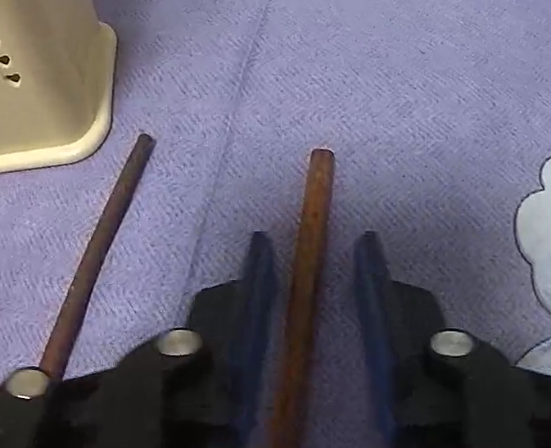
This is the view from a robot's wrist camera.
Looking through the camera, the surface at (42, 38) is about 114 mm away.
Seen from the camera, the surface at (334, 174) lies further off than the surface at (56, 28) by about 27 mm.
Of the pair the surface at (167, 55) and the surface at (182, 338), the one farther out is the surface at (167, 55).
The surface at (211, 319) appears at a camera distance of 95 mm.
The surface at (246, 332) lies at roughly 91 mm from the camera.
